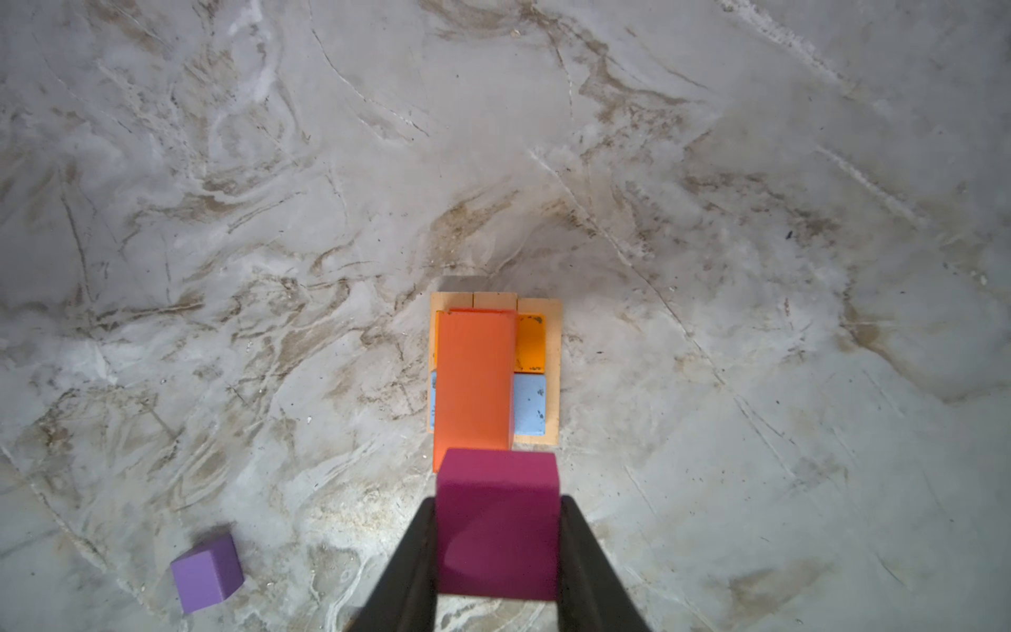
A tight bounding box around the magenta cube @ <496, 488> must grow to also include the purple cube @ <205, 571>. Which side edge has to be pushed outward, the left or right one?
1) right 2) left
2

Sweeping a vertical line from the image's left edge toward its right, would it reach the purple cube @ <205, 571> before the magenta cube @ <496, 488>?
1) yes 2) no
1

If a sonar at the camera pinged, whose echo would come back last, the orange block @ <475, 332> or the purple cube @ <205, 571>?
1) the purple cube 2) the orange block
1

Subtracting the camera distance of the magenta cube @ <496, 488> from that of the orange block @ <475, 332>, is the result negative or positive?
1) positive 2) negative
1

In a coordinate system for this image where y increases upward, would the orange block @ <475, 332> get a higher y value than the purple cube @ <205, 571>?
1) no 2) yes
2

